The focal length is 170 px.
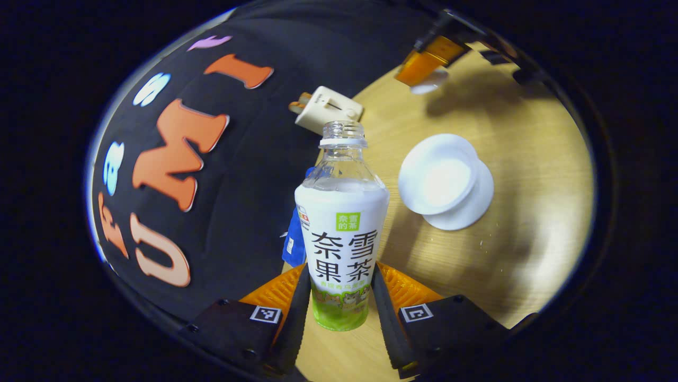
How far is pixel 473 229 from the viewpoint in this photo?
3.82 inches

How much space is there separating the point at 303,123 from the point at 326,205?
35.9 cm

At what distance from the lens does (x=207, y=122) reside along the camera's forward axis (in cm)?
30.3

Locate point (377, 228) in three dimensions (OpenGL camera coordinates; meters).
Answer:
(0.020, -0.020, -0.085)

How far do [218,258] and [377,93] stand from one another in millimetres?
628

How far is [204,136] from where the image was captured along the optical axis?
0.994 feet

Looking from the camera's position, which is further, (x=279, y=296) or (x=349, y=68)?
(x=349, y=68)

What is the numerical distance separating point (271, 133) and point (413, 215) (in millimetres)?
418

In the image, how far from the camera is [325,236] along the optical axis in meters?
0.082

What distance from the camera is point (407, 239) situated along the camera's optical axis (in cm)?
14.8

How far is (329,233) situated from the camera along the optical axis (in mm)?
80

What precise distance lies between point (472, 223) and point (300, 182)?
16.67 inches

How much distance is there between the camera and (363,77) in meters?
0.427

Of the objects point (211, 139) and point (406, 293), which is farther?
point (211, 139)

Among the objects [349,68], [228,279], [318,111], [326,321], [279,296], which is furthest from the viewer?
[349,68]

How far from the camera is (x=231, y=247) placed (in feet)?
1.189

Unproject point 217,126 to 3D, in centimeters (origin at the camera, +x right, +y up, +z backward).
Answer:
(-31.2, 20.0, -32.0)

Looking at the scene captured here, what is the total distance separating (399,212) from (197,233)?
453mm

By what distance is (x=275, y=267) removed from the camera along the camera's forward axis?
0.434 metres

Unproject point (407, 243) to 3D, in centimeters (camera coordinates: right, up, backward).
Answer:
(6.5, -5.3, -14.6)

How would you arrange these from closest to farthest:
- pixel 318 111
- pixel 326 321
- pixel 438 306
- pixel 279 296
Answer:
pixel 438 306 < pixel 279 296 < pixel 326 321 < pixel 318 111

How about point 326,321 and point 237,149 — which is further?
point 237,149

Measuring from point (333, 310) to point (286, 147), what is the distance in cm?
43.9
